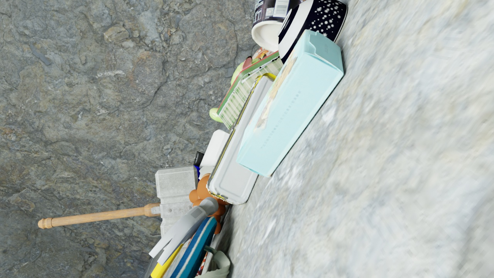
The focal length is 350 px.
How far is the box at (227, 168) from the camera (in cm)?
54.4
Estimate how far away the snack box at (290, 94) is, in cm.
43.2
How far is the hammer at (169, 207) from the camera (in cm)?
72.1
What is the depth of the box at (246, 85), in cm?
68.4
